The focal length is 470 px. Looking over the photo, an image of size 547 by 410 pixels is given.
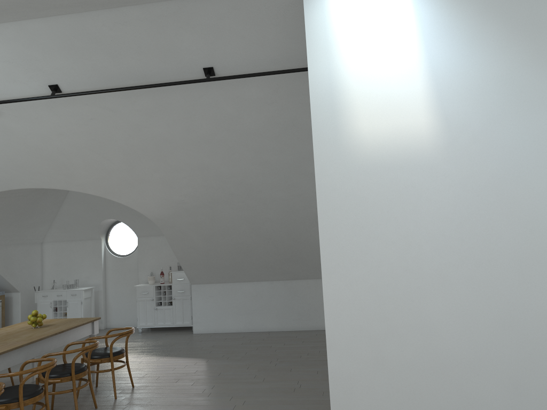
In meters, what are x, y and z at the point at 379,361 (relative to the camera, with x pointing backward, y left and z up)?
(-3.48, -0.77, -1.26)

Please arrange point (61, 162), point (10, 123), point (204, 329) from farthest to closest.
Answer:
point (204, 329) → point (61, 162) → point (10, 123)

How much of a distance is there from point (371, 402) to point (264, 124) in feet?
11.5

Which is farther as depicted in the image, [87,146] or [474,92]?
[87,146]

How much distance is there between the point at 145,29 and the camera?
4994mm

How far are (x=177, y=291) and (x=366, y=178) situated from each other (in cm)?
648

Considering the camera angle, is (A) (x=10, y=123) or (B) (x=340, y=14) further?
(A) (x=10, y=123)

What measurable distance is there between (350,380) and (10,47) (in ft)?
16.1

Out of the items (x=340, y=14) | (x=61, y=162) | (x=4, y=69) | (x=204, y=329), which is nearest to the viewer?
(x=340, y=14)

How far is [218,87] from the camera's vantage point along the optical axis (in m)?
5.52

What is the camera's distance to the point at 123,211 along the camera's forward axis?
9429 mm

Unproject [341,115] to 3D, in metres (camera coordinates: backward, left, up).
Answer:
(-3.67, -0.53, 0.58)

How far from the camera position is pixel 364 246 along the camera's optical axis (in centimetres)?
356

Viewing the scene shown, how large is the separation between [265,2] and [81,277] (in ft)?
25.1

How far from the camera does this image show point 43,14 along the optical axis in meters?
4.62

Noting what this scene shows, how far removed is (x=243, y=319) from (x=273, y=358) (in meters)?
2.09

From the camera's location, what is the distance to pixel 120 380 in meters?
6.10

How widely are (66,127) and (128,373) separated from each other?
3373 millimetres

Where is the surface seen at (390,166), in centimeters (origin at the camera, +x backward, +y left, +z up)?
(-359, -88, 19)

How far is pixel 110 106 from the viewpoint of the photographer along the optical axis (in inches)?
228

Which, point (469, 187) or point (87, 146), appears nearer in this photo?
point (469, 187)

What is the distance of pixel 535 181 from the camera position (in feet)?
11.2

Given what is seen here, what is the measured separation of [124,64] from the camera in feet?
17.5
